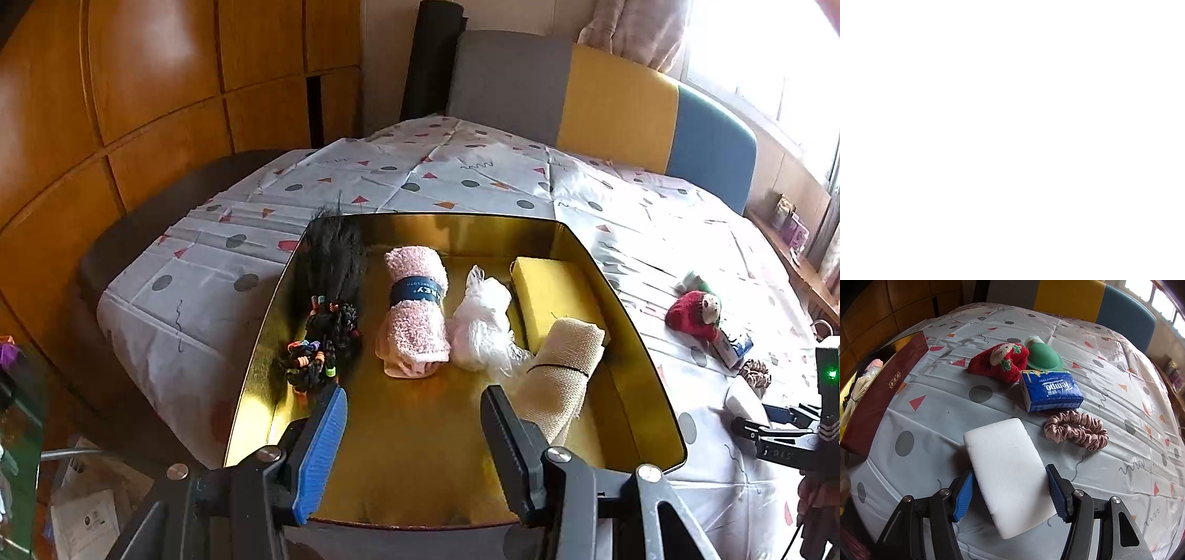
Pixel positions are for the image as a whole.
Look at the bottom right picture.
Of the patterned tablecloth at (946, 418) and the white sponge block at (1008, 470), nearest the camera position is the white sponge block.
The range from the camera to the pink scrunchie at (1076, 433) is 13.0 centimeters.
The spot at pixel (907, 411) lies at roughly 14.2 centimeters from the camera.
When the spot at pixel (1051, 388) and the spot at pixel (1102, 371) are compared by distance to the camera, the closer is the spot at pixel (1051, 388).
